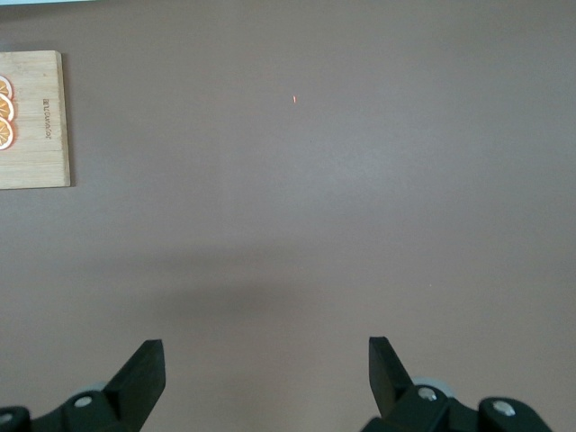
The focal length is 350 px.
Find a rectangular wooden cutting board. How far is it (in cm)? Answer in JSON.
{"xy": [34, 159], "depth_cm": 62.0}
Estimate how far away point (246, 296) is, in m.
0.639
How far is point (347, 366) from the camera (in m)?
0.643
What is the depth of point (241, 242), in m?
0.632
